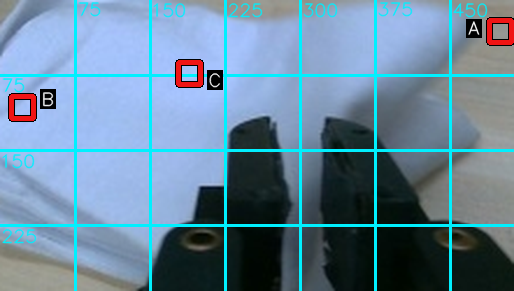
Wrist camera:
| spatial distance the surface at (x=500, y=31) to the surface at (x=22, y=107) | 6.7 inches |
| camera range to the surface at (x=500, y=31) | 7.1 inches |
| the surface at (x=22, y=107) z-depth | 6.6 inches |
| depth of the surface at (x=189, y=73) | 6.5 inches |
